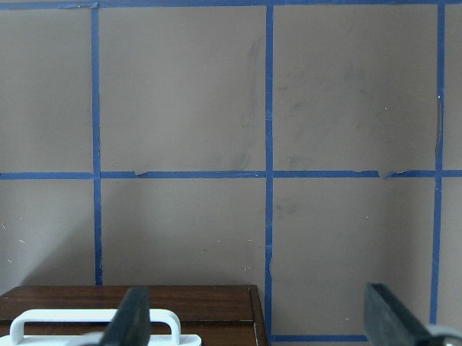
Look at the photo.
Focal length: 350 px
What side-to-side motion aligns the claw with the white handle seen at (x=162, y=315), in cm? Number only. Positive means right. Answer: -7.8
In the wrist camera's image, what's the vertical gap between the white handle seen at (x=162, y=315) and the gripper's pointing direction, in cm? Number only. Positive means down. Answer: +11.1
